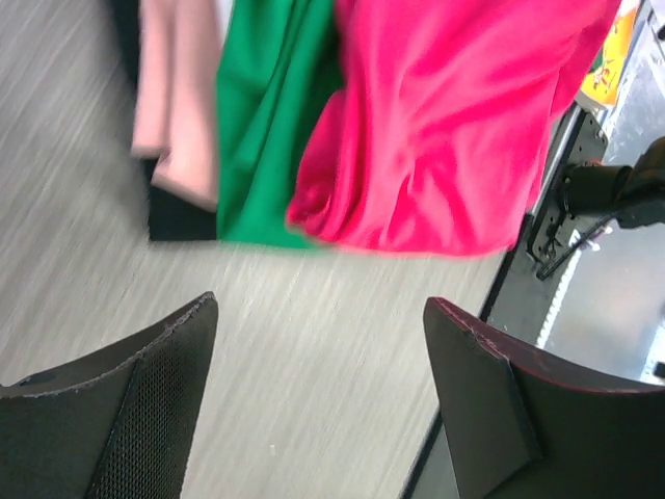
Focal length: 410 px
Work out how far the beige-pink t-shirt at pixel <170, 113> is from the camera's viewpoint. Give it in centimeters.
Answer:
It's roughly 20 cm from the lens.
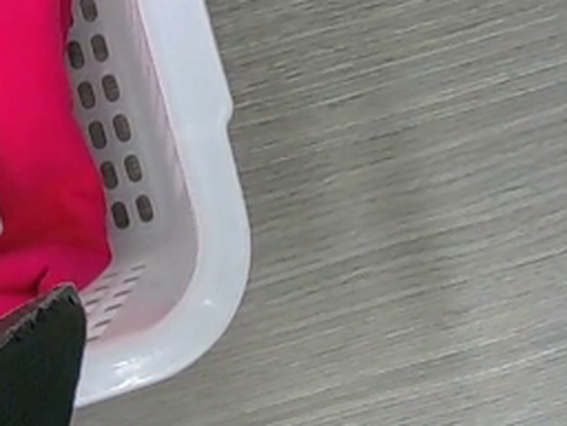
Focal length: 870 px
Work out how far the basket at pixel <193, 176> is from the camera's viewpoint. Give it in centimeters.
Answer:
It's roughly 23 cm from the lens.
